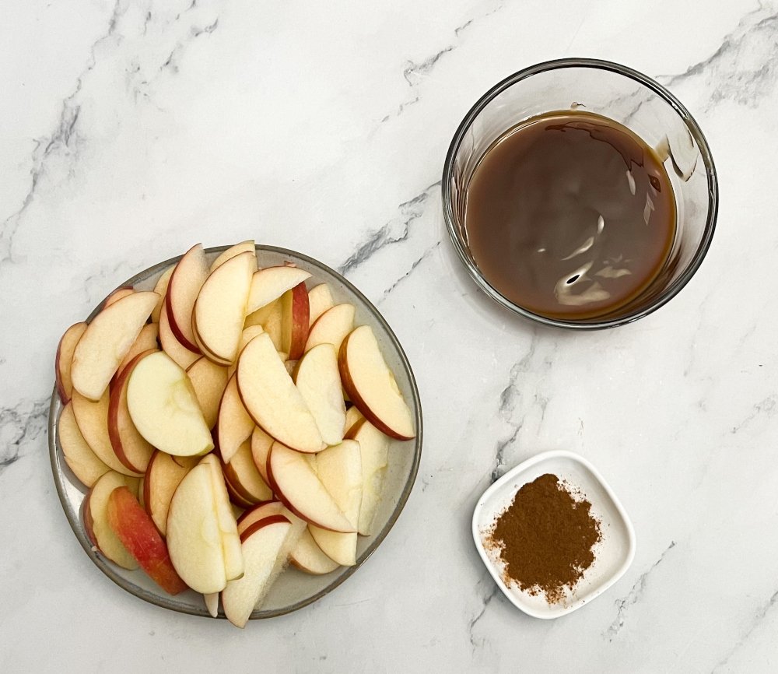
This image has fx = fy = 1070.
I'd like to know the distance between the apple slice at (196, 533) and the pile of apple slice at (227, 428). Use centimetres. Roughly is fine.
From the apple slice at (196, 533) to the pile of apple slice at (227, 428) it is 5 cm.

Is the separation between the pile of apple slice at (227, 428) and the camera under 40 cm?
No.

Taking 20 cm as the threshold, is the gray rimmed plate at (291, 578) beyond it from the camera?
Yes.

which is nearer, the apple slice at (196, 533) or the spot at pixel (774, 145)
Of the apple slice at (196, 533) and the spot at pixel (774, 145), nearest the camera position is the apple slice at (196, 533).

